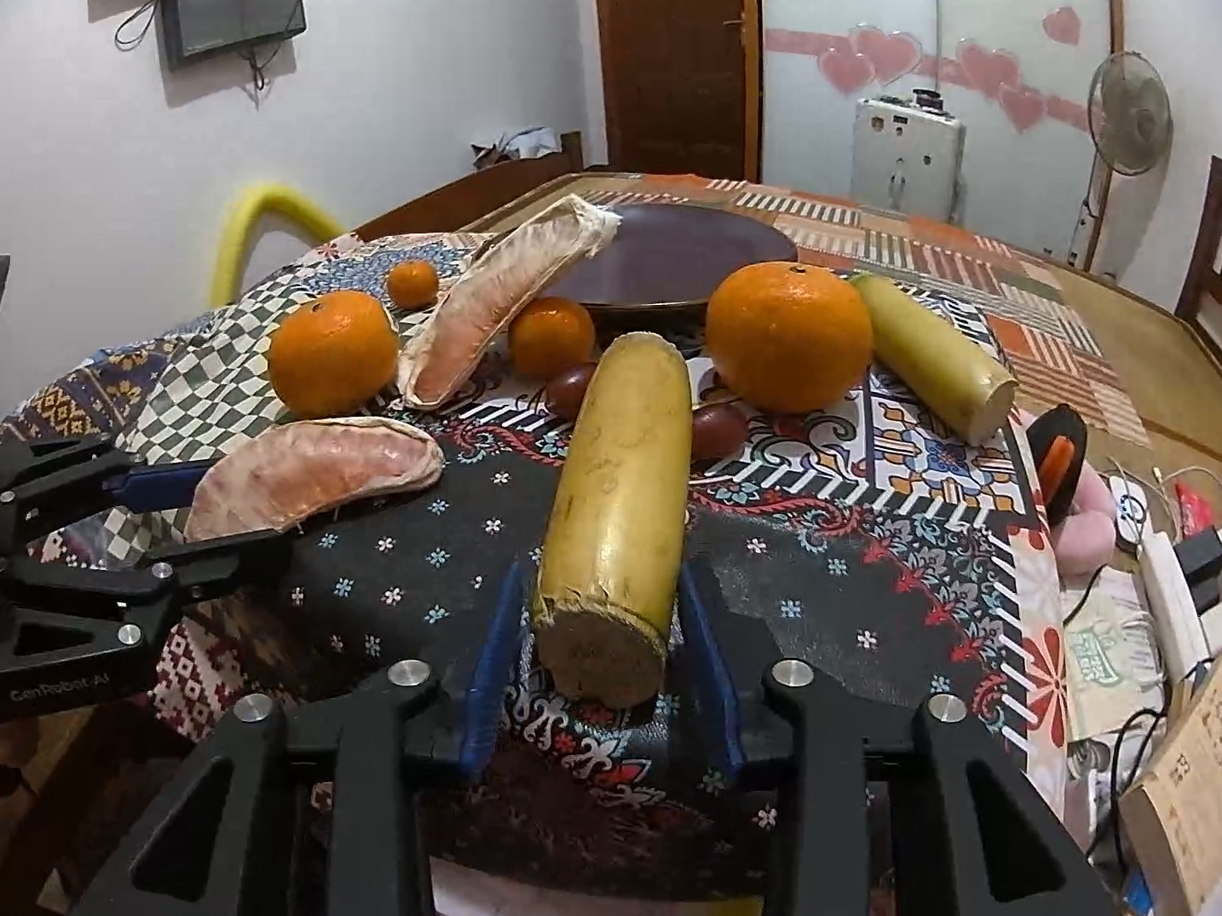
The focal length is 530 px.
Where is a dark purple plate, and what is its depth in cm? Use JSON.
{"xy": [669, 256], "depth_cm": 31.2}
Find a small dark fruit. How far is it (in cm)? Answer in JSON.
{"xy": [717, 425], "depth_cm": 17.9}
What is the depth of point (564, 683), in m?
0.115
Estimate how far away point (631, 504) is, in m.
0.120
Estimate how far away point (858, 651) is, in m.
0.122
